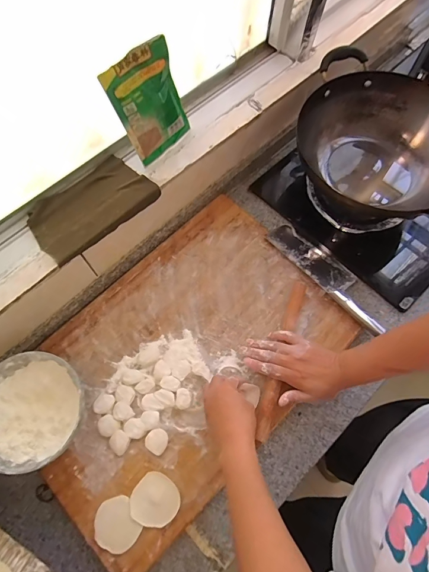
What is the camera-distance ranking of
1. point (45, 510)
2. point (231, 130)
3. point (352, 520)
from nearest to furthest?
1. point (352, 520)
2. point (45, 510)
3. point (231, 130)

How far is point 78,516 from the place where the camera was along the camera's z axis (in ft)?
1.652

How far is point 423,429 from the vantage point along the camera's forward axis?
47.3cm

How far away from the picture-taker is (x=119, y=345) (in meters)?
0.606

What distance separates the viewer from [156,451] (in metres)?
0.536

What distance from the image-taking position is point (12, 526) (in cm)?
52.2

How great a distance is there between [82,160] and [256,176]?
1.268ft

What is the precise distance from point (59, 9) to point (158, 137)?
221mm

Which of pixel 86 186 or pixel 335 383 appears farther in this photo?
pixel 86 186

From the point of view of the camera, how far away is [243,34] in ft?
2.157

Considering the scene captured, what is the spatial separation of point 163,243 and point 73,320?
0.745 feet

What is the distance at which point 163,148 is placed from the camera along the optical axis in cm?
61.4

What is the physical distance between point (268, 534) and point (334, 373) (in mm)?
245

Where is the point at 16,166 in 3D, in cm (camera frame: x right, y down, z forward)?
(-32.8, -19.7, 55.8)

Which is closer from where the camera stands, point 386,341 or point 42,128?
point 386,341

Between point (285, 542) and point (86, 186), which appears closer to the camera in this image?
point (285, 542)

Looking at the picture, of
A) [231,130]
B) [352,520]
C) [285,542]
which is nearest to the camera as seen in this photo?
[285,542]

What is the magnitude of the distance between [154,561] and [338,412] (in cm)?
36.6

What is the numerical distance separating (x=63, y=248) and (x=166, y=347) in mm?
240

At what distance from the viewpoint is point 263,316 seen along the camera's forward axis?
0.627 meters

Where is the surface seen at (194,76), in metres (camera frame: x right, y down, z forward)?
(-0.037, -0.385, 0.633)

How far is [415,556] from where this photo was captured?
0.259 metres

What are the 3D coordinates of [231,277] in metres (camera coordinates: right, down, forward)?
(0.032, -0.015, 0.654)
